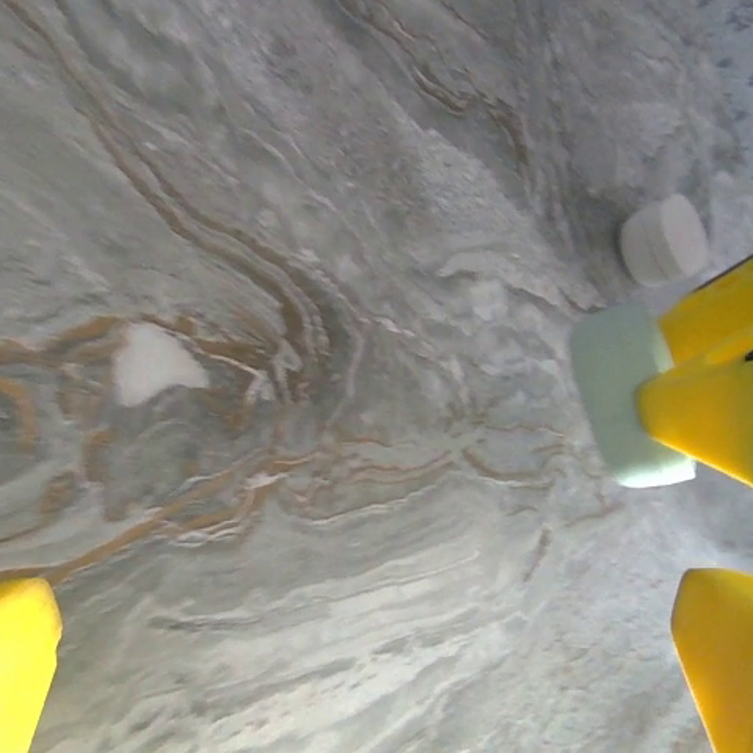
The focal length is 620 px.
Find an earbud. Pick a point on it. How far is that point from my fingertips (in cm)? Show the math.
Where the fingertips would meet: pixel (361, 609), depth ≈ 9.3 cm
Earbud: pixel (662, 239), depth ≈ 29.5 cm
Forward = object depth - fingertip depth = 29.5 - 9.3 = 20.2 cm
Right of the fingertips ≈ 14.8 cm
Down from the fingertips ≈ -10.2 cm
Distance = √(forward² + right² + down²) = √(20.2² + 14.8² + (-10.2)²) = 27.0 cm
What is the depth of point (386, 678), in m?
0.161
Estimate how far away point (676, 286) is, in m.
0.358
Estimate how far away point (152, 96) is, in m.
0.150
